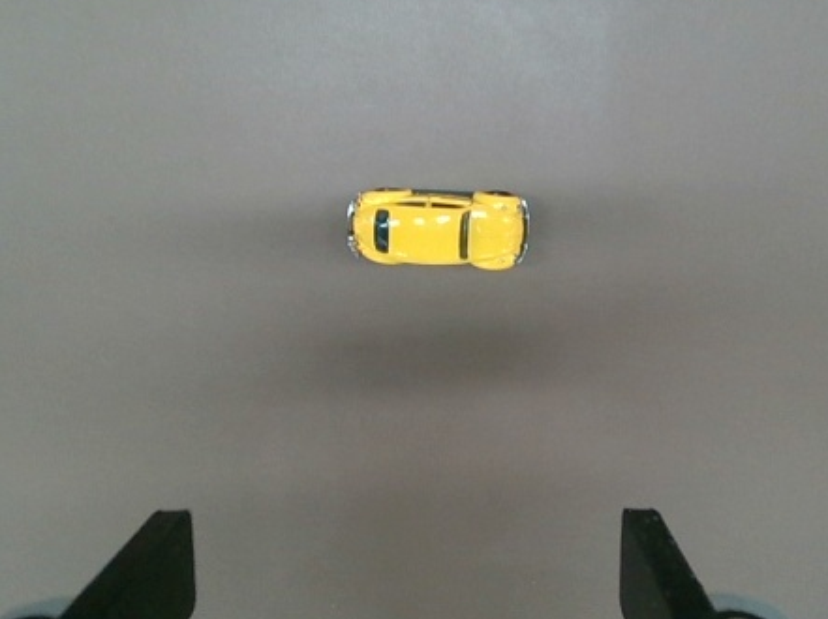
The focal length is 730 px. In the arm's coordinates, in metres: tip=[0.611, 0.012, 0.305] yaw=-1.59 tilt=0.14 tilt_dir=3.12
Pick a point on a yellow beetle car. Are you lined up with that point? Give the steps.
Yellow beetle car: at (397, 224)
Spot straight below the gripper: (436, 247)
Error right in the image ~ -0.023 m
Error up in the image ~ 0.014 m
Image right, in the arm's axes = (cos(yaw), sin(yaw)) = (cos(-1.59), sin(-1.59)) = (-0.019, -1.000)
Image up, in the arm's axes = (-sin(yaw), cos(yaw)) = (1.000, -0.019)
Move = error right * image right + error up * image up = -0.023 * (-0.019, -1.000) + 0.014 * (1.000, -0.019) = (0.014, 0.023) m
New position = tip + move = (0.611, 0.012) + (0.014, 0.023) = (0.625, 0.035) m
Distance to move = sqrt(0.014**2 + 0.023**2) = 0.027 m
Lined up (within 0.02 m)? 0.027 >= 0.02, so no
